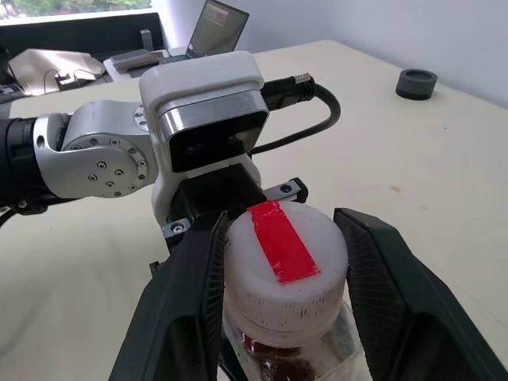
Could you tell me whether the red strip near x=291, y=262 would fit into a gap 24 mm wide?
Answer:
yes
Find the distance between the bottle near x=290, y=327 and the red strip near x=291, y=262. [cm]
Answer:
1.8 cm
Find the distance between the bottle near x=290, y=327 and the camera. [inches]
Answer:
3.5 in
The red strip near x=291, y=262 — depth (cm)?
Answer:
9.0 cm
